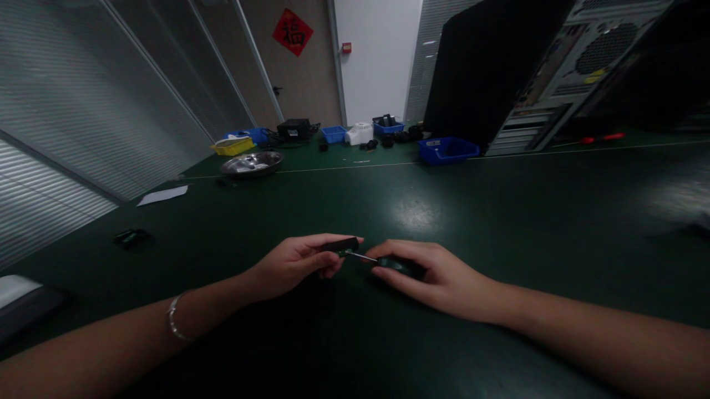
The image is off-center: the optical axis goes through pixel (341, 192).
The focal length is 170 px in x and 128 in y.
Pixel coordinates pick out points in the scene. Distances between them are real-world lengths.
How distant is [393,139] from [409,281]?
65.4 centimetres

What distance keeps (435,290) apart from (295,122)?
0.940m

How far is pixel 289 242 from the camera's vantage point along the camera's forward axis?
0.205 m

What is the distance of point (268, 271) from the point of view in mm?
188

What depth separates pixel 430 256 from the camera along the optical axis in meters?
0.169

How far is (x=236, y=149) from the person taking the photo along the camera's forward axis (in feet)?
2.484

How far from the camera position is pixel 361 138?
0.696 m

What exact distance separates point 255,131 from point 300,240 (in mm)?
965

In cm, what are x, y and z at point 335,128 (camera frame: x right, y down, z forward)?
(-2.7, -41.4, 84.1)

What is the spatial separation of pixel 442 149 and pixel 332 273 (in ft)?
1.840

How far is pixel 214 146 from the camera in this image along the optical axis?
2.411ft

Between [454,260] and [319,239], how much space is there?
14.5 centimetres

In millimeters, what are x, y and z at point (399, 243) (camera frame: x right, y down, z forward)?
(64, 74, 187)

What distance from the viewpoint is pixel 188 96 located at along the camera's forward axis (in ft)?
5.847

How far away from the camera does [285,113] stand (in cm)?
277.0

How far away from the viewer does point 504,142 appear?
0.477m

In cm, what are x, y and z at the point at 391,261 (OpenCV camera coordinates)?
(5.6, 10.3, 19.4)
